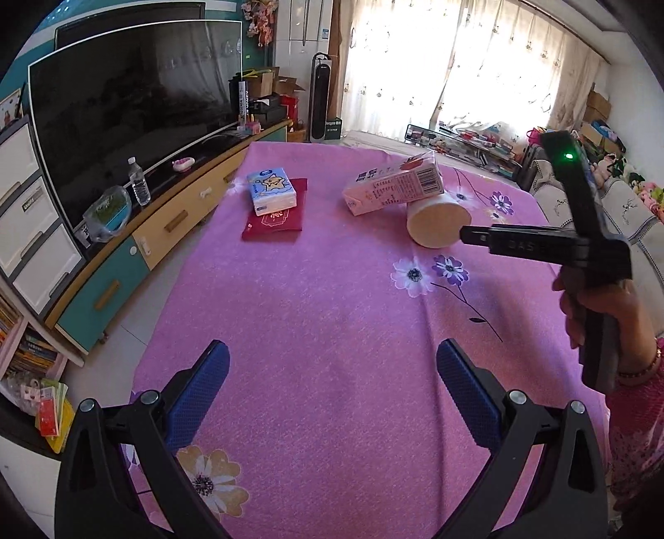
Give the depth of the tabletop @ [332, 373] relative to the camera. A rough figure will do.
188 millimetres

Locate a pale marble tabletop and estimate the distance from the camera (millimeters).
I can't tell, because I don't see any pale marble tabletop.

